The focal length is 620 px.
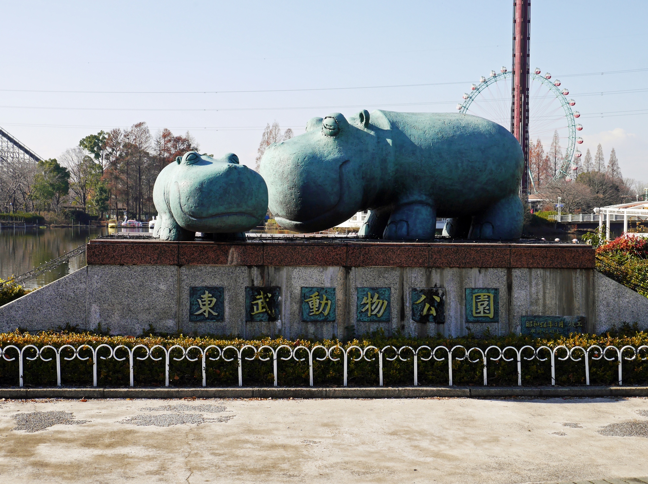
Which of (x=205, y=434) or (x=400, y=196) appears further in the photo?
(x=400, y=196)

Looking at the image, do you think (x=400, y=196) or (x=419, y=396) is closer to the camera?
(x=419, y=396)

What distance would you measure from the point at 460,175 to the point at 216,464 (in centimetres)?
526

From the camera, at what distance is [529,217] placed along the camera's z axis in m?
43.8

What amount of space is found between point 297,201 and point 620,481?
492 centimetres

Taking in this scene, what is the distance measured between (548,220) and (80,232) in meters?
39.8

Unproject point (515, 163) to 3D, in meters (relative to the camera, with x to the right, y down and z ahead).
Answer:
(2.68, -1.09, 8.60)

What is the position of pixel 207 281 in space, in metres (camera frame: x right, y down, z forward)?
(-1.42, 0.48, 7.48)

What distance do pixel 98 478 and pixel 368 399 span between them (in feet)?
9.95

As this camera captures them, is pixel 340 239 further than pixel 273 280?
Yes

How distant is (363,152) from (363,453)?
429 cm

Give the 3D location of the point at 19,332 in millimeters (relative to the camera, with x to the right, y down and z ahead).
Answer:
(-3525, 1051, 7117)

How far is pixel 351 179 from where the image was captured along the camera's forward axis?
8000 millimetres

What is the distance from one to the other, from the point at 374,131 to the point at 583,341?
12.1 feet

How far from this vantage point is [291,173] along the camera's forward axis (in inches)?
313

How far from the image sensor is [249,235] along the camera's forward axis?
10.3m

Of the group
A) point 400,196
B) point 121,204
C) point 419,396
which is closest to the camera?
point 419,396

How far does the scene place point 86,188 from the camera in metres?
67.6

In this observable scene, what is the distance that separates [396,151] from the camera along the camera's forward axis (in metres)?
8.22

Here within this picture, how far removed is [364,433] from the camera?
17.6 ft

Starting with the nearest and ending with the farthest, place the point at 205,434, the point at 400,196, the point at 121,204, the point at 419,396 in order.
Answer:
1. the point at 205,434
2. the point at 419,396
3. the point at 400,196
4. the point at 121,204

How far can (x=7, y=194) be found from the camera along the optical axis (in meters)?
63.5

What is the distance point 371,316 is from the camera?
24.9 feet
